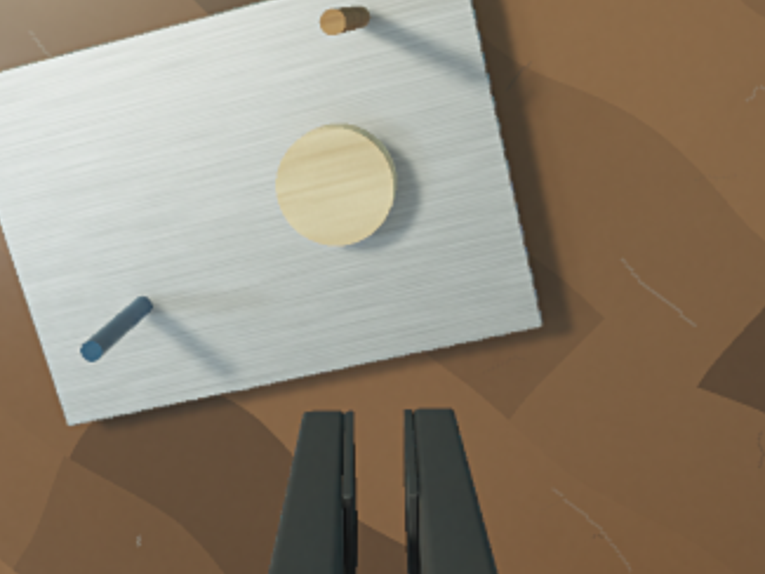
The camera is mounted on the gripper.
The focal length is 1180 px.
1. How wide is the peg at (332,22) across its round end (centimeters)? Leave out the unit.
0.6
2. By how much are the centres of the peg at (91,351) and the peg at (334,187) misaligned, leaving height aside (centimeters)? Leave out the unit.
6.8
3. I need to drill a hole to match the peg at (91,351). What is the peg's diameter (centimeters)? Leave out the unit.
0.6
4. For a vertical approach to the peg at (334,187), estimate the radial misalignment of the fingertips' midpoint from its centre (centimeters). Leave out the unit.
3.1
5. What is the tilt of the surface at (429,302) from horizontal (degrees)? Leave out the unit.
0
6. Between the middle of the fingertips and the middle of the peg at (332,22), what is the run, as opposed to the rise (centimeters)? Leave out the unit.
4.7
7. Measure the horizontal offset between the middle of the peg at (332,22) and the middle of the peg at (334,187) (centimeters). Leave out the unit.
4.4
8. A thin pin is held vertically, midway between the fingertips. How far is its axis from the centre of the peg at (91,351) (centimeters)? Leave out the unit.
9.7
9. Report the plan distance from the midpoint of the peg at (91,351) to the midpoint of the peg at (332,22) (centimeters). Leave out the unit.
10.2
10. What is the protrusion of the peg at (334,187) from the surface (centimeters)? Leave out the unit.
1.1
